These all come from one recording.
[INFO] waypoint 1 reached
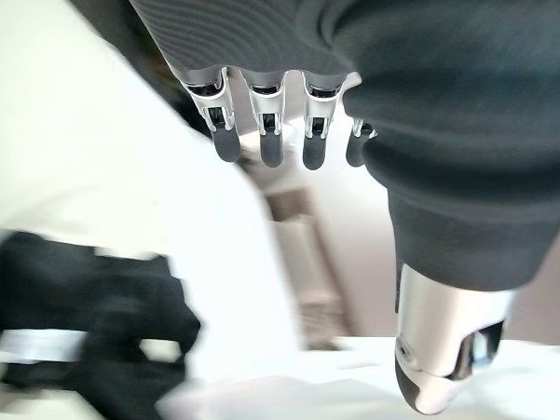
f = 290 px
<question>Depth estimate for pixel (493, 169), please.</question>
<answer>5.4cm</answer>
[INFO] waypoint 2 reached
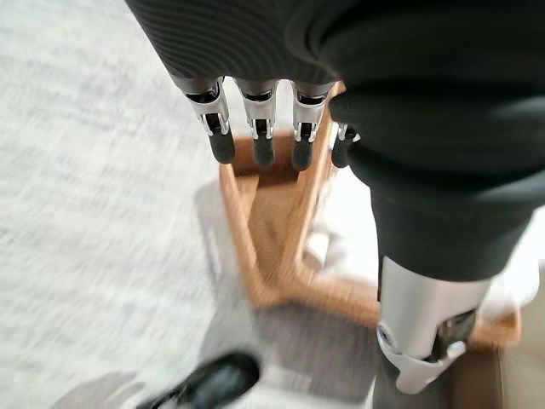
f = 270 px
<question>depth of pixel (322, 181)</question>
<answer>34.4cm</answer>
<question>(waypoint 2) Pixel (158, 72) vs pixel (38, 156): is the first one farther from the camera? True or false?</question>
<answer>True</answer>
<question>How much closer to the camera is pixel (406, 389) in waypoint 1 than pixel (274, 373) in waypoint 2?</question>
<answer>35.4cm</answer>
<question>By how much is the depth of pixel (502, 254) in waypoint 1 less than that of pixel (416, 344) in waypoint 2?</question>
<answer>2.2cm</answer>
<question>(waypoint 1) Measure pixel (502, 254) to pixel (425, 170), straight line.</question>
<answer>2.5cm</answer>
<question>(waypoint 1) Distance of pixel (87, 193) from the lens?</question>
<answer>44.6cm</answer>
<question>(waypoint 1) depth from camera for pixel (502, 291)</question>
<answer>6.6cm</answer>
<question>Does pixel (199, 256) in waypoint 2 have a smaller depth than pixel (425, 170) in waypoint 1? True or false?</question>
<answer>False</answer>
